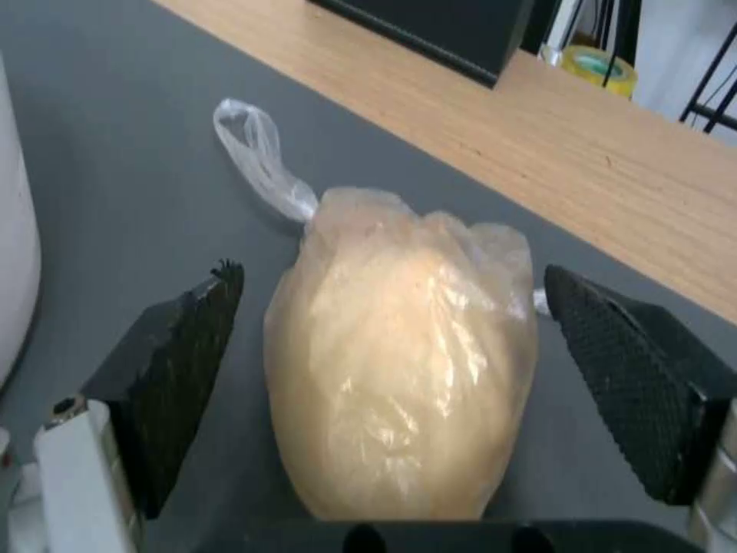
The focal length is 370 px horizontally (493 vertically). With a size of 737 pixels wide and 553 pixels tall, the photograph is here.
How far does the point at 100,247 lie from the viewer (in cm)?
15.3

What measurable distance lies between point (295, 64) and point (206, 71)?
6.4 cm

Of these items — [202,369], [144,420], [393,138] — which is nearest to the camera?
[144,420]

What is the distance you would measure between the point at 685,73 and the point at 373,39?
2477mm

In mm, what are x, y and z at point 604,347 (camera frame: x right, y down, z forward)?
(62, 14, 99)

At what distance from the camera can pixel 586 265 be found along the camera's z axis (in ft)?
0.654

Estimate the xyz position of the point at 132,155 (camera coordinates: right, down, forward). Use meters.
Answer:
(-0.121, -0.046, 0.187)

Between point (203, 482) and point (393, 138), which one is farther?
point (393, 138)

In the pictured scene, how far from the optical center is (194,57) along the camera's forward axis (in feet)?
0.828

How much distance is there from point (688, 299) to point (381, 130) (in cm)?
18.6

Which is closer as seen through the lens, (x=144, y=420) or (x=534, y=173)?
(x=144, y=420)

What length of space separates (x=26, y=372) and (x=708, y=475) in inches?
7.31

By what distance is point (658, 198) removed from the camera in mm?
258

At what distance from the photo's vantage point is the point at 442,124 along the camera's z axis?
0.262 m

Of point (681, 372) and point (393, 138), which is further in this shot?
point (393, 138)

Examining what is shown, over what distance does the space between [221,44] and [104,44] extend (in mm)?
73

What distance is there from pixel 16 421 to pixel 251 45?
0.776 ft

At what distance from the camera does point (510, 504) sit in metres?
0.123

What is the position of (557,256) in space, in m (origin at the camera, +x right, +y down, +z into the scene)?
(0.099, -0.008, 0.199)

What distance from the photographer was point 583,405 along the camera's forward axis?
0.493ft

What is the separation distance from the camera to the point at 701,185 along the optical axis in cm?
28.1

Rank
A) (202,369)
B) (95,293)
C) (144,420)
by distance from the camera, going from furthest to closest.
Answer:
(95,293)
(202,369)
(144,420)

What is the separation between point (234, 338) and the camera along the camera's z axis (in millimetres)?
140
